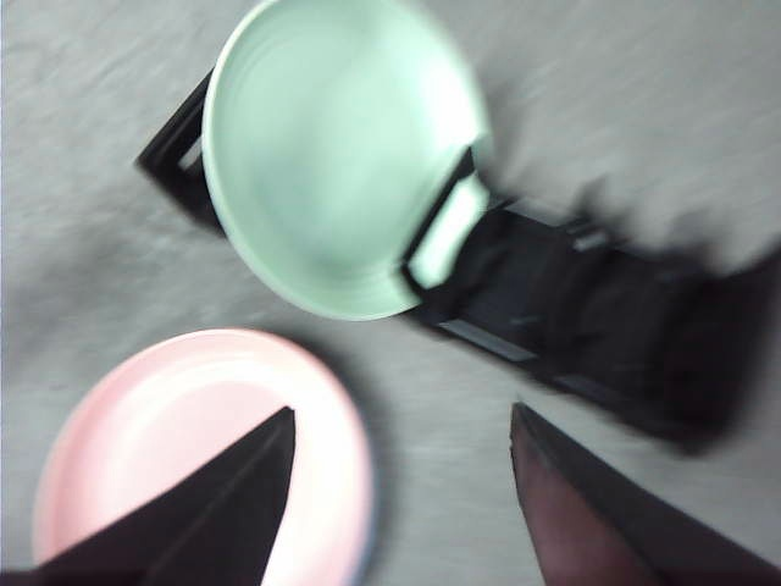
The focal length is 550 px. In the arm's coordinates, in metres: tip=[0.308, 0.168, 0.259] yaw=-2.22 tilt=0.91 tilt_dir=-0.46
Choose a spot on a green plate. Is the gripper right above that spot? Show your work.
Green plate: pixel (331, 147)
Spot straight below the gripper: (493, 537)
Gap right in the image ≈ -0.075 m
Gap up in the image ≈ 0.217 m
Image right, in the arm's axes = (cos(yaw), sin(yaw)) = (cos(-2.22), sin(-2.22)) = (-0.605, -0.797)
Image up, in the arm's axes = (-sin(yaw), cos(yaw)) = (0.797, -0.605)
Move = gap right * image right + gap up * image up = -0.075 * (-0.605, -0.797) + 0.217 * (0.797, -0.605) = (0.218, -0.072) m
New position = tip + move = (0.308, 0.168) + (0.218, -0.072) = (0.526, 0.096) m
Distance to move = sqrt(0.218^2 + (-0.072)^2) = 0.230 m
Lined up (within 0.02 m)? 0.230 >= 0.02, so no
